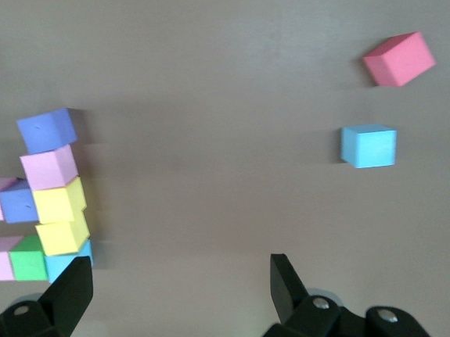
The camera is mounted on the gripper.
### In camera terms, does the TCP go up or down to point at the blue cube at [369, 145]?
up

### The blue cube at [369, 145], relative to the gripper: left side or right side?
right

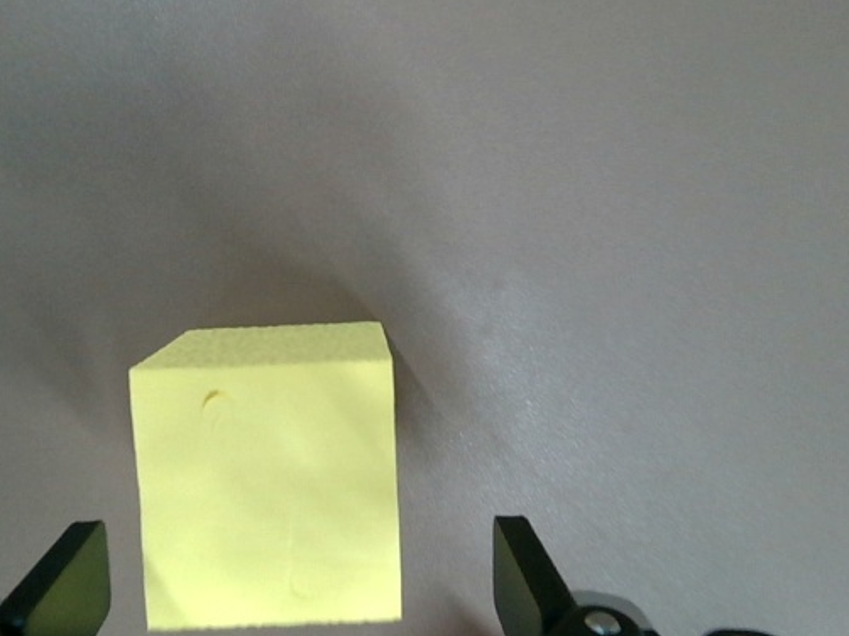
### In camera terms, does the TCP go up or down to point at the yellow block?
up

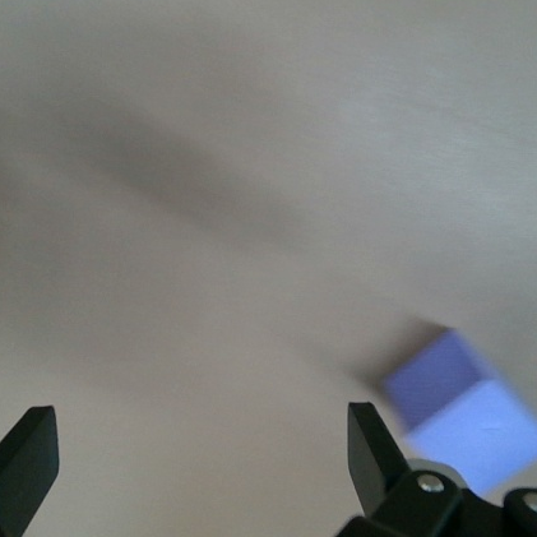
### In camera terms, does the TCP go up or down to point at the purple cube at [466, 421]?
down

